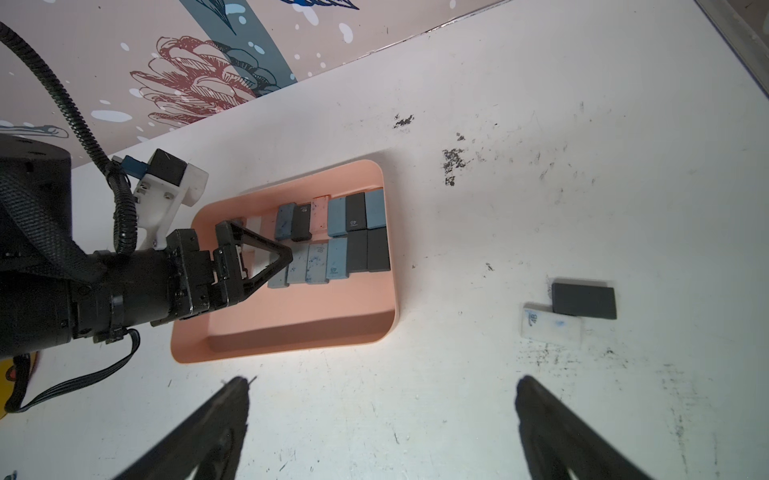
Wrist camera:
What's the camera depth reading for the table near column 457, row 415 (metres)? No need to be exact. 0.24 meters from the camera.
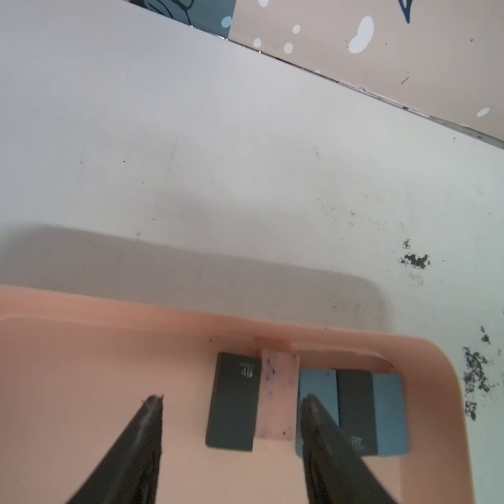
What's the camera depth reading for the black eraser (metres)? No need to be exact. 0.15 meters from the camera.
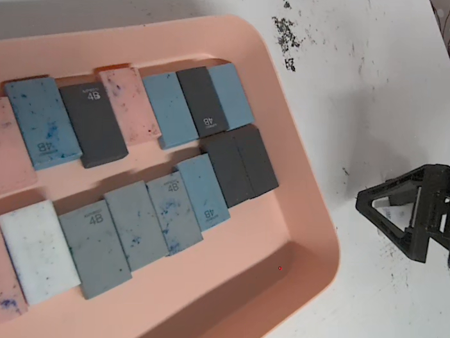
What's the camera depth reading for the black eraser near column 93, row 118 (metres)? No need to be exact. 0.25 meters from the camera.
